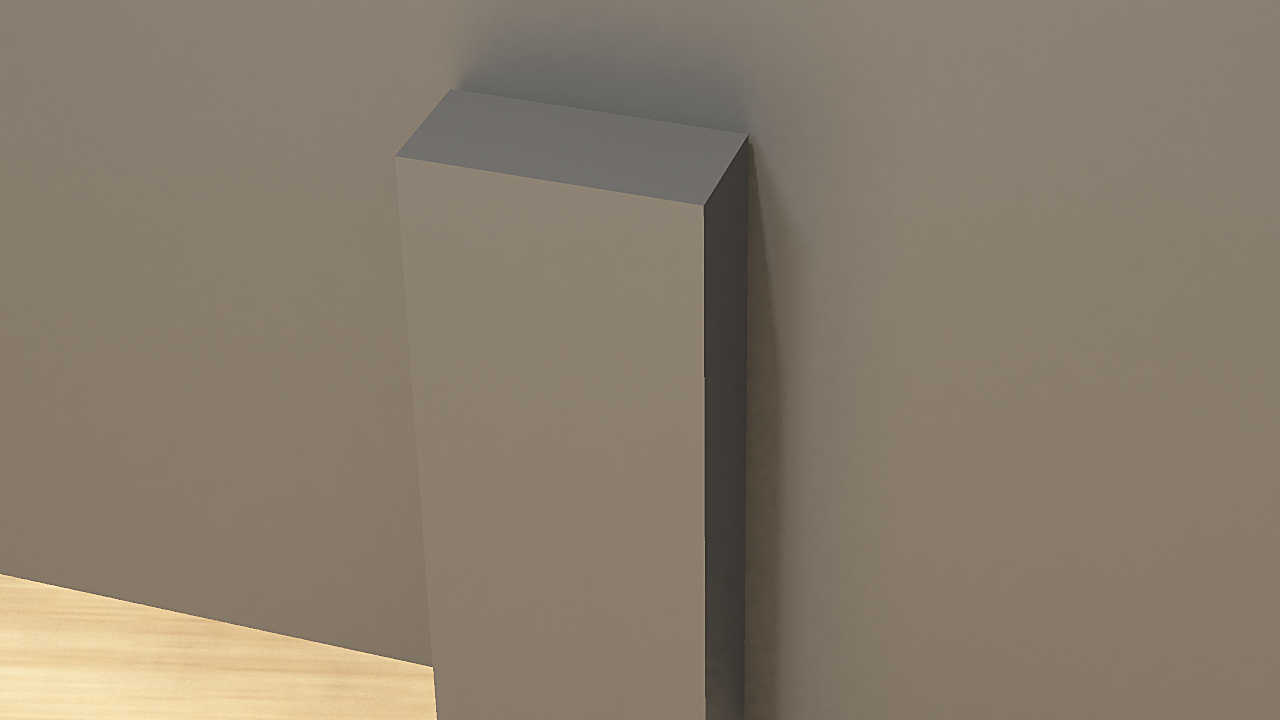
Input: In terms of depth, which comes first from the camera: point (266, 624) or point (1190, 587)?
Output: point (1190, 587)
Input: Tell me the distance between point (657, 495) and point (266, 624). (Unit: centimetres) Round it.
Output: 12
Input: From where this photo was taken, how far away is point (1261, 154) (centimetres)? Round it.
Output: 45
